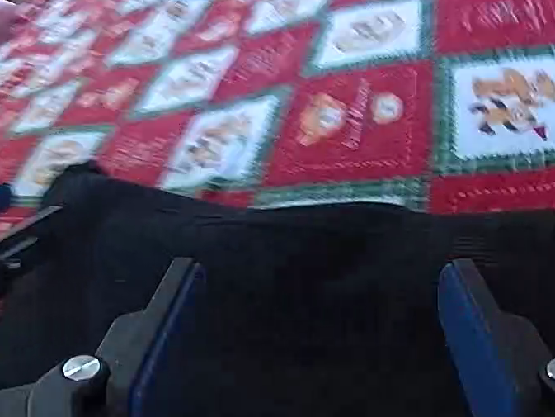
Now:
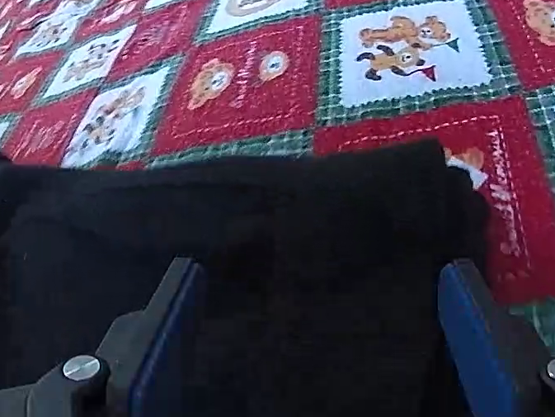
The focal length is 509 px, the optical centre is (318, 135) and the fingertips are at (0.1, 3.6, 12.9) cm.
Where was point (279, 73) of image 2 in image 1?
[393, 118]
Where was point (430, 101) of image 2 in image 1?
[542, 160]
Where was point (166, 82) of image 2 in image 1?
[275, 113]
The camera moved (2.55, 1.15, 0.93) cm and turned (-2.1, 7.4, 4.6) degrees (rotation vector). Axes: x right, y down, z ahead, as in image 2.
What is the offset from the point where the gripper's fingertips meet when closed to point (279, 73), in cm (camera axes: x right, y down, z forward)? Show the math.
Same point in image 1: (393, 118)
Lens distortion: small
With the camera's turn undone = (393, 118) rotated by (2.1, -7.4, -4.6) degrees = (325, 96)
Parallax in x = 325 - 279 = 46 px
Pixels from centre = 325 - 318 = 7 px
Depth = (focal length × move right - pixels from centre × move ahead) / parallax = (509 × 2.55 - 7 × 0.93) / 46 = (1297.95 - 6.51) / 46 = 1291.44 / 46 = 28.1 cm
Right of the camera = (x - centre x) × depth / focal length = (279 - 318) × 28.1 / 509 = -2.2 cm
Down from the camera = (y - centre y) × depth / focal length = (73 - 135) × 28.1 / 509 = -3.4 cm
Offset = (right, down, depth) - fingertips = (-2.2, -3.4, 28.1) - (0.1, 3.6, 12.9) = (-2.3, -7.0, 15.2) cm
Between the fingers? no
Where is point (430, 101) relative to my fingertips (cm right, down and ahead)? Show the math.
Same point in image 1: (542, 160)
Lens distortion: too large to triangulate
Estimated depth ≈ 22.6 cm
Right of the camera = (x - centre x) × depth / focal length = (430 - 318) × 22.6 / 509 = 5.0 cm
Down from the camera = (y - centre y) × depth / focal length = (101 - 135) × 22.6 / 509 = -1.5 cm
Offset = (right, down, depth) - fingertips = (5.0, -1.5, 22.6) - (0.1, 3.6, 12.9) = (4.9, -5.1, 9.7) cm
Between the fingers? no
